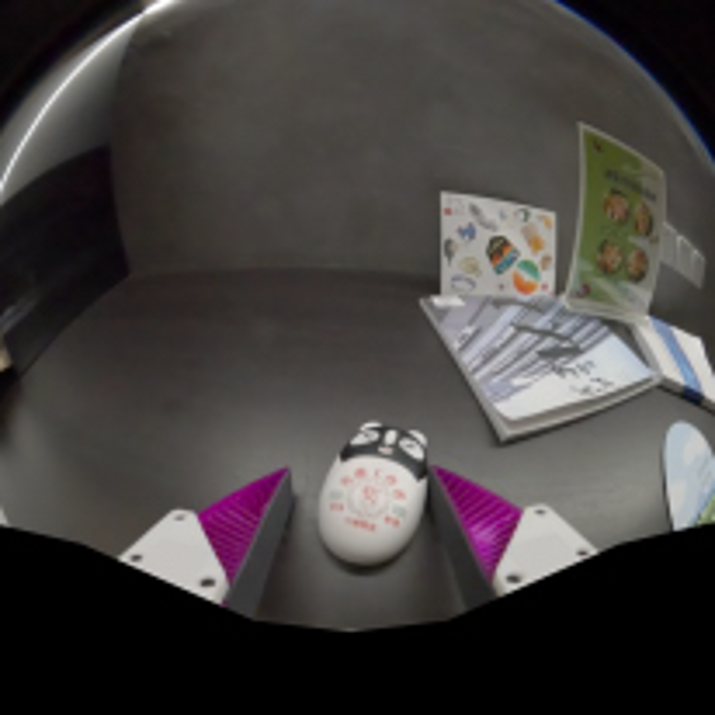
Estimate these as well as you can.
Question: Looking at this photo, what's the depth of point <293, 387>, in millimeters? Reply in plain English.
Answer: The depth of point <293, 387> is 284 mm.

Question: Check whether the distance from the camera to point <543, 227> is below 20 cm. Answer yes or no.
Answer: no

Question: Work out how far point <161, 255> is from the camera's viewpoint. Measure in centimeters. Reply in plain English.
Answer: Measured from the camera, point <161, 255> is 53.4 cm away.

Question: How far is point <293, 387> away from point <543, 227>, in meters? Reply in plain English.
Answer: The straight-line distance between point <293, 387> and point <543, 227> is 0.441 m.

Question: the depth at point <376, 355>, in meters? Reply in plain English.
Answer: The distance from the camera to point <376, 355> is 0.321 m.

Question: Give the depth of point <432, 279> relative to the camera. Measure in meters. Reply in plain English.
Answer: The estimated depth of point <432, 279> from the camera is 0.475 m.

